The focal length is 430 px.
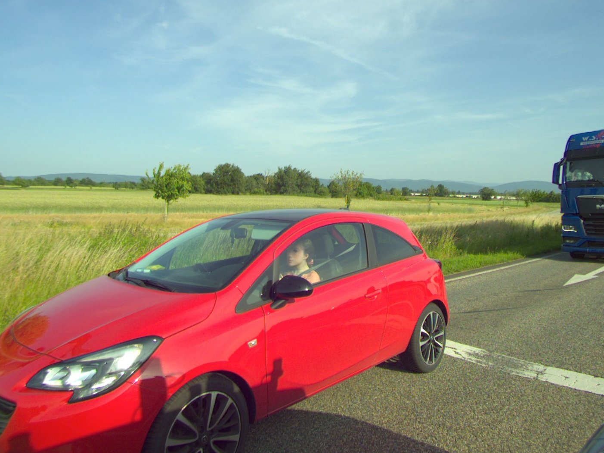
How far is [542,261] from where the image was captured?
40.5 ft

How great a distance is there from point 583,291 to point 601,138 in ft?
22.4

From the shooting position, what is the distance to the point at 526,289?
812 cm

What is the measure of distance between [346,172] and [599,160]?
82.3 ft

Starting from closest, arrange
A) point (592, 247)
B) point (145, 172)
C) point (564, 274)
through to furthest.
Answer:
point (564, 274), point (592, 247), point (145, 172)

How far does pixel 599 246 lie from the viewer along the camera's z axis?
41.2ft

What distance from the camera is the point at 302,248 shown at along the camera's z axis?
11.5 feet

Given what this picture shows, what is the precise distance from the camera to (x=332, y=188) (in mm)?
38970

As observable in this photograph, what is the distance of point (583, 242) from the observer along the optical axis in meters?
12.9

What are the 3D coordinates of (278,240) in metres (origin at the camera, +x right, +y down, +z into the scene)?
(-0.17, 0.09, 2.85)

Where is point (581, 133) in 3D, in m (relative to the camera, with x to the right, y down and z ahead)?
(8.19, -2.66, 13.12)

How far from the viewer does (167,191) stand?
28701mm

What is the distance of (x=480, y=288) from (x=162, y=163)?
25.3 m

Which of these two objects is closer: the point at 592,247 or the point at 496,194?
the point at 592,247

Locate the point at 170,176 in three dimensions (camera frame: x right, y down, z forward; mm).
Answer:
(-9280, -3385, 29331)

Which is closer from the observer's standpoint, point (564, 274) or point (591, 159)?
point (564, 274)

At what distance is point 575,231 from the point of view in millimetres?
12972

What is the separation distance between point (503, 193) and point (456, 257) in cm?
6545

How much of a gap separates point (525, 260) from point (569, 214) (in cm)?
209

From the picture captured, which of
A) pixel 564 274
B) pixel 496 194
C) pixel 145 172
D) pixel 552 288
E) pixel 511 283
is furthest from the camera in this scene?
pixel 496 194

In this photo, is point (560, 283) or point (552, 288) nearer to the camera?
point (552, 288)

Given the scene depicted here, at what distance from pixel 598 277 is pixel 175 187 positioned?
83.4 feet

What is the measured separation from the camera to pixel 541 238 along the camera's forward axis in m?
19.7
